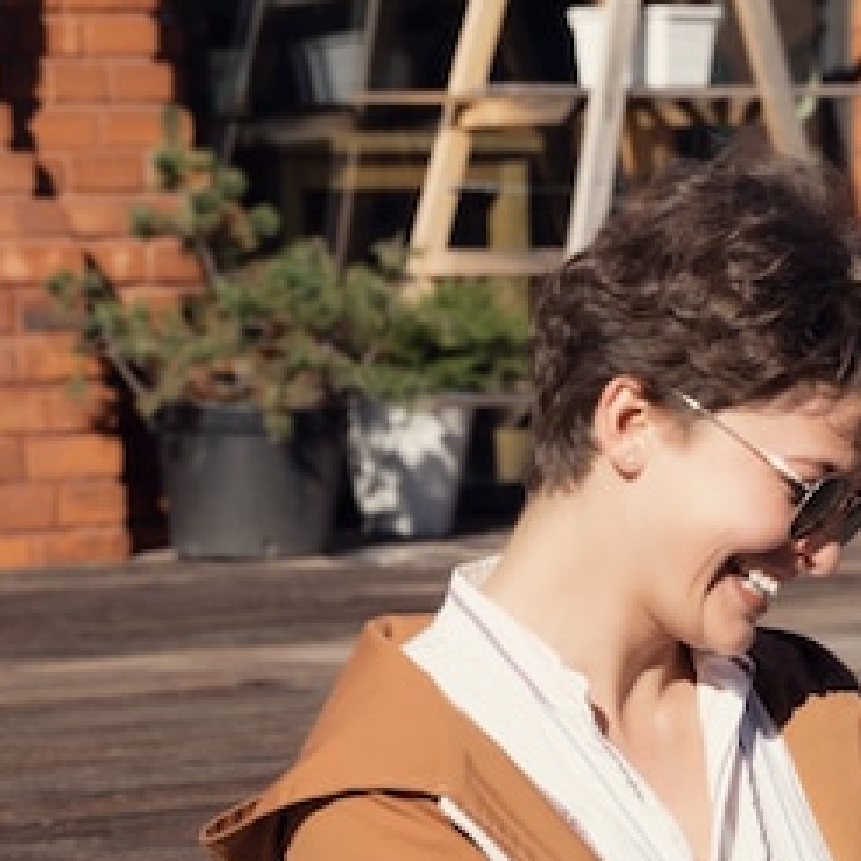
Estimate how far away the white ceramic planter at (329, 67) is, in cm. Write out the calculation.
Edge pixels: (329, 33), (328, 105)
Real size ≈ 18.1 cm
Size in pixels = √((329 - 328)² + (105 - 33)²) = 72 px
Focal length ≈ 3860 px
Distance from the camera = focal length × real size / size in pixels = 3860 × 18.1 / 72 = 970.4 cm
